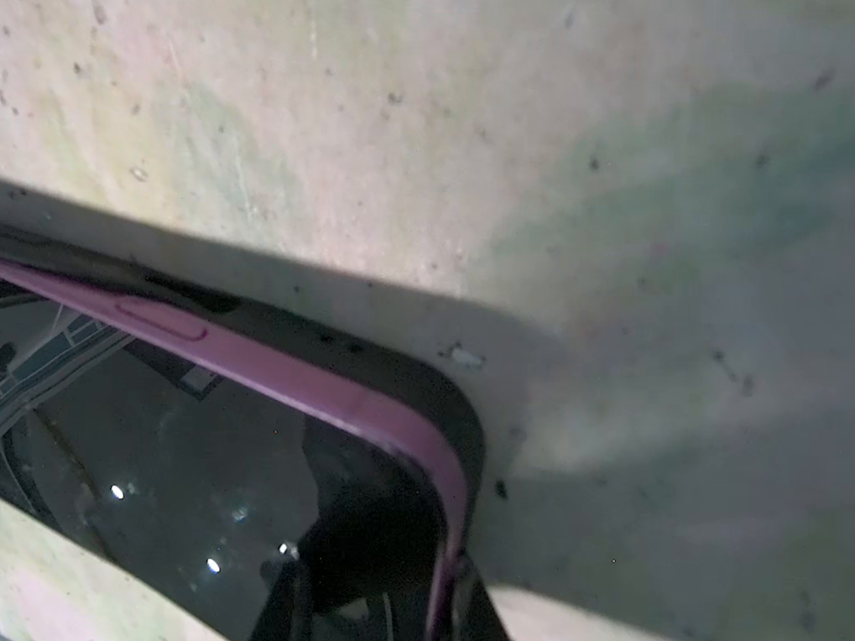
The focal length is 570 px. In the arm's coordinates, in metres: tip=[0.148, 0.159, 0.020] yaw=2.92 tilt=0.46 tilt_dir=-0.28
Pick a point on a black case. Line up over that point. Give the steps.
Black case: pixel (86, 246)
Going straight down, the gripper lands at: (360, 583)
Error right in the image: about -0.064 m
Error up in the image: about 0.040 m
Image right, in the arm's axes = (cos(yaw), sin(yaw)) = (cos(2.92), sin(2.92)) = (-0.976, 0.220)
Image up, in the arm's axes = (-sin(yaw), cos(yaw)) = (-0.220, -0.976)
Move = error right * image right + error up * image up = -0.064 * (-0.976, 0.220) + 0.040 * (-0.220, -0.976) = (0.054, -0.053) m
New position = tip + move = (0.148, 0.159) + (0.054, -0.053) = (0.202, 0.106) m
Distance to move = sqrt(0.054^2 + (-0.053)^2) = 0.076 m
Lined up before moving (within 0.02 m)? 0.076 >= 0.02, so no
